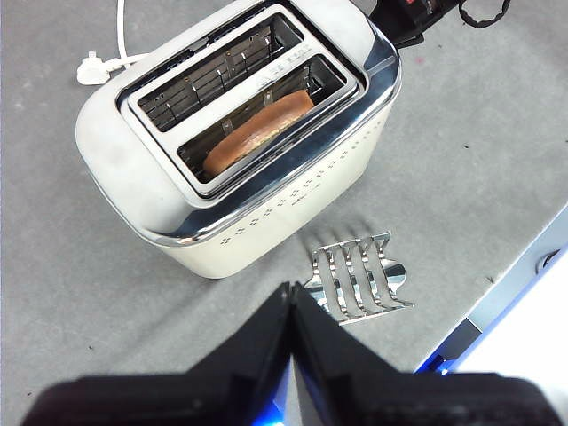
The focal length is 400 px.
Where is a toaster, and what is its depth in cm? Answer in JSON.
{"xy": [266, 204], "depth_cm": 29.8}
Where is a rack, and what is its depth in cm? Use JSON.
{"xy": [359, 274], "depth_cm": 44.6}
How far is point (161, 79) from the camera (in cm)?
31.5
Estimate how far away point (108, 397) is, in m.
0.054
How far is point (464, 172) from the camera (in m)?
0.485
